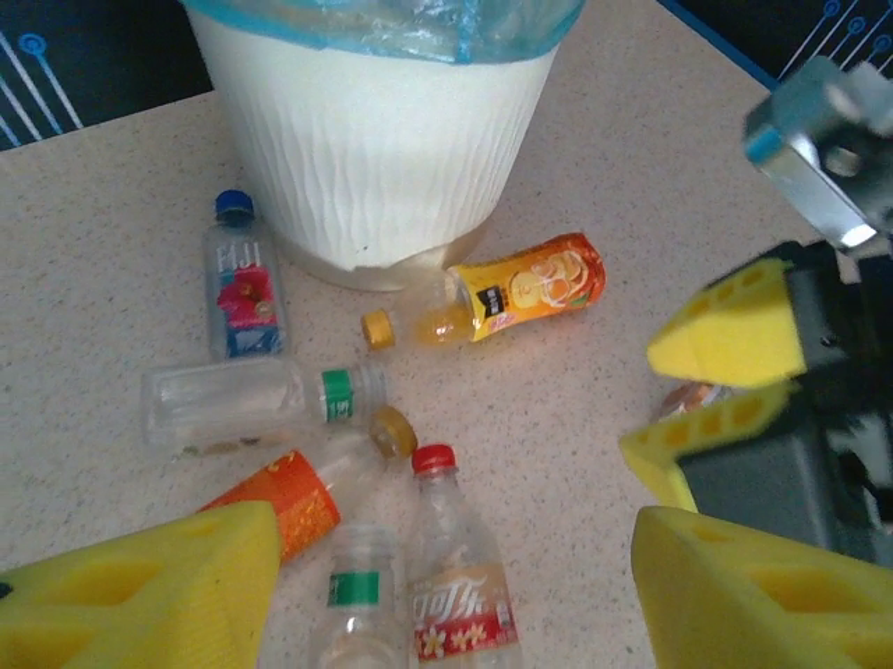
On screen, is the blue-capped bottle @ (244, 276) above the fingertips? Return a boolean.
True
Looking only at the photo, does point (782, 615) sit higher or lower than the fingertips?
Lower
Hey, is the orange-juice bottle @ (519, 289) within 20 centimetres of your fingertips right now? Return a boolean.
False
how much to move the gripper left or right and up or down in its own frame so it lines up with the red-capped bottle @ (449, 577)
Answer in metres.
Left: 0.002 metres and down: 0.199 metres
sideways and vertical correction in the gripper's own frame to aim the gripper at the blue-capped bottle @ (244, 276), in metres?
Left: 0.157 metres and down: 0.072 metres
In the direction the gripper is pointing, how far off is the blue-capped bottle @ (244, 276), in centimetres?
30.8 centimetres
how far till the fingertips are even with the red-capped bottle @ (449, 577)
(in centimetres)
15.0 centimetres
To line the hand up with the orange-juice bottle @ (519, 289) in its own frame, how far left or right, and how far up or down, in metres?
Right: 0.050 metres and down: 0.091 metres
